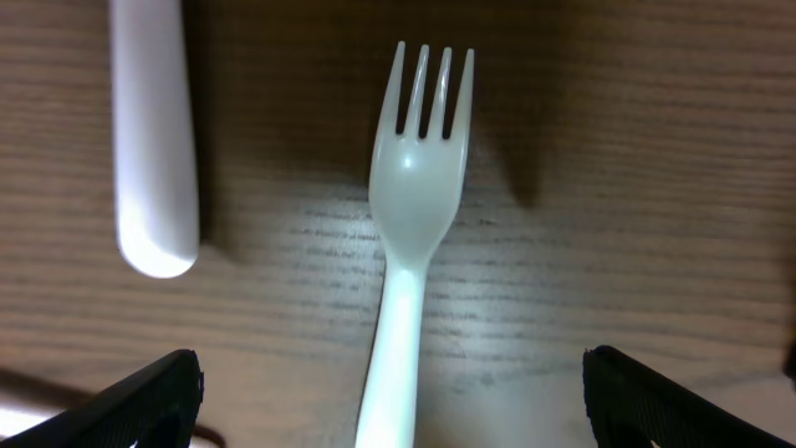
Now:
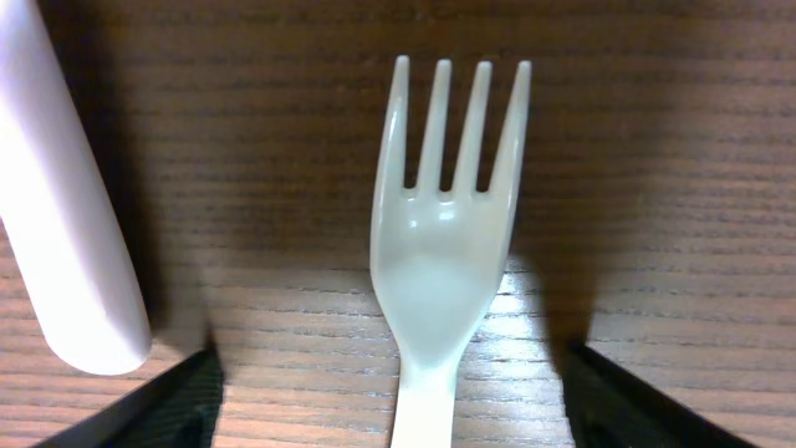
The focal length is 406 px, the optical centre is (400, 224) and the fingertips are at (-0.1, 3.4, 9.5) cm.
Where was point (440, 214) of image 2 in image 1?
[419, 153]
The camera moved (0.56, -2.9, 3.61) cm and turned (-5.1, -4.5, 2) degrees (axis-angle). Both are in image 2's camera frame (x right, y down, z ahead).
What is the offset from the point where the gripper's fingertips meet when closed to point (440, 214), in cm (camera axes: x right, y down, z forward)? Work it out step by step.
Same point in image 1: (419, 153)
Lens distortion: small
Corrected for the turn = (419, 153) rotated by (5.1, 4.5, -2) degrees = (449, 113)
Parallax in y = 113 - 214 = -101 px
Pixels from centre = 113 - 224 = -111 px
Depth = (focal length × move down - pixels from centre × move ahead) / parallax = (406 × (-2.9) - (-111) × 3.61) / (-101) = (-1177.4 - (-400.71)) / (-101) = -776.69 / (-101) = 7.7 cm
Right of the camera = (x - centre x) × depth / focal length = (440 - 400) × 7.7 / 406 = 0.8 cm
Down from the camera = (y - centre y) × depth / focal length = (214 - 224) × 7.7 / 406 = -0.2 cm
From the fingertips = (right, down, depth) - fingertips = (0.8, -0.2, 7.7) - (-0.1, 3.4, 9.5) = (0.9, -3.6, -1.8) cm
Between the fingers? no
